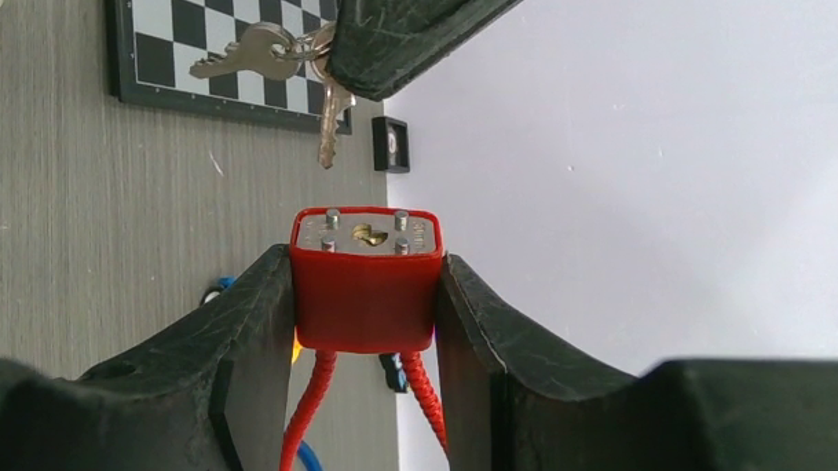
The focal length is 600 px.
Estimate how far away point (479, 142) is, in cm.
77.3
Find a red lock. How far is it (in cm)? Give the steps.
Location: (363, 248)
Edge pixels: (366, 207), (366, 353)
Apparent span = 353 − 207 = 146 px
Real span ≈ 3.4 cm
Depth = focal length × real span ÷ apparent span = 600 × 3.4 ÷ 146 = 14.0 cm
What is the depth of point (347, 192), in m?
0.70
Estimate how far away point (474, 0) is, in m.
0.12
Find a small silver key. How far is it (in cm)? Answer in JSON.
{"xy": [251, 54], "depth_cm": 14.1}
